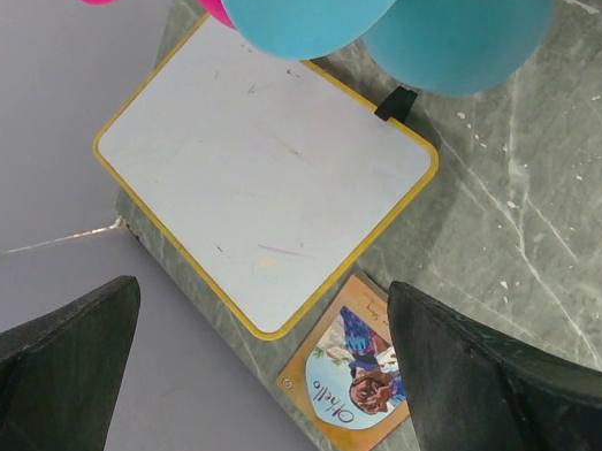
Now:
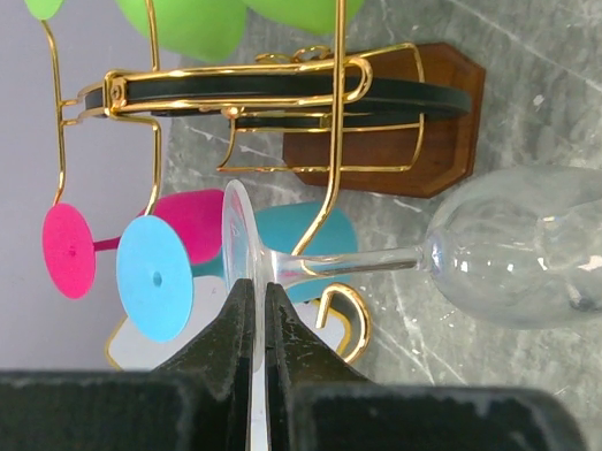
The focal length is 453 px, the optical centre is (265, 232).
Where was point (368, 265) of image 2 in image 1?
moved
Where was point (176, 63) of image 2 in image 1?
out of view
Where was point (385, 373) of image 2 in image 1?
[457, 225]
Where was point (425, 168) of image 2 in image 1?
out of view
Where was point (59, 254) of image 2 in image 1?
out of view
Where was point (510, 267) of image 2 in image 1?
out of view
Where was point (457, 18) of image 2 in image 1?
out of view
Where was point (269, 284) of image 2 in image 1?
moved
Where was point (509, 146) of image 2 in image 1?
out of view
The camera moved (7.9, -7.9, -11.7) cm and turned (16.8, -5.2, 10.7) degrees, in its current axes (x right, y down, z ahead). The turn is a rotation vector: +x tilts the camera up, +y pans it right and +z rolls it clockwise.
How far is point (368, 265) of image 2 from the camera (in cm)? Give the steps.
Same point in image 1: it moved, so can't triangulate
Depth: about 17.9 cm
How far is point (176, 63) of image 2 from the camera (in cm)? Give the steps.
Same point in image 1: out of view, so can't triangulate
Depth: about 65.5 cm
